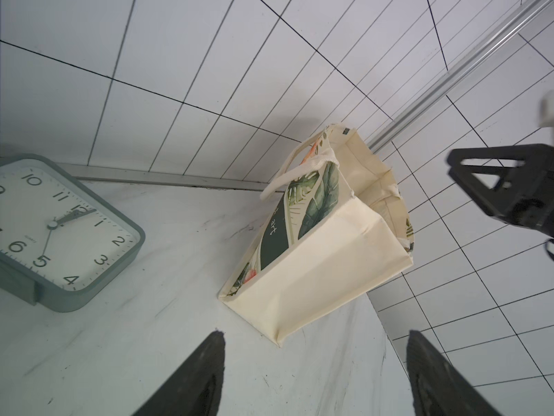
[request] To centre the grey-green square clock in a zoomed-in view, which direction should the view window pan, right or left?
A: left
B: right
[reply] A
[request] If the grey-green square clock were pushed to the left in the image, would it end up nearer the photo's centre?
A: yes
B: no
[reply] B
